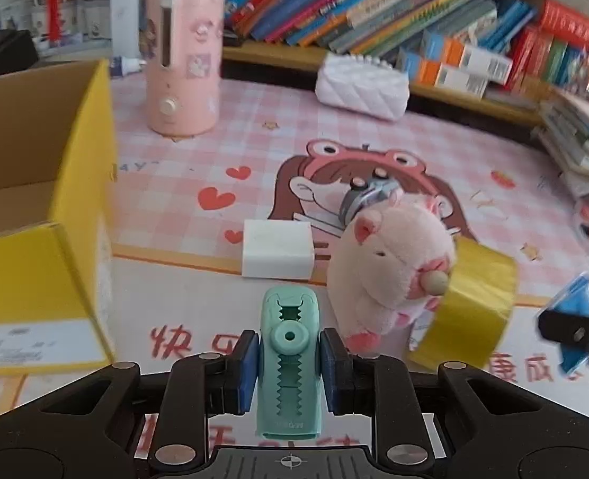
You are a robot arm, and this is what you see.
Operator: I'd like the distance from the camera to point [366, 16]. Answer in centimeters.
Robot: ~55.3 cm.
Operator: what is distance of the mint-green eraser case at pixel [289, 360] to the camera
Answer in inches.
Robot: ~5.1 in.
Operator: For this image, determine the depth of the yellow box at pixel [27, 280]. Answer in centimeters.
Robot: ~14.9 cm.
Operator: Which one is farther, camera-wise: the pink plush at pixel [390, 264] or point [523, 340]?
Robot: Point [523, 340].
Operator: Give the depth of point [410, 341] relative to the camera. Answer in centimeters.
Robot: ~25.2 cm.
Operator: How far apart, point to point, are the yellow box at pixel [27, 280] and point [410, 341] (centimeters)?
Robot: ~22.9 cm.
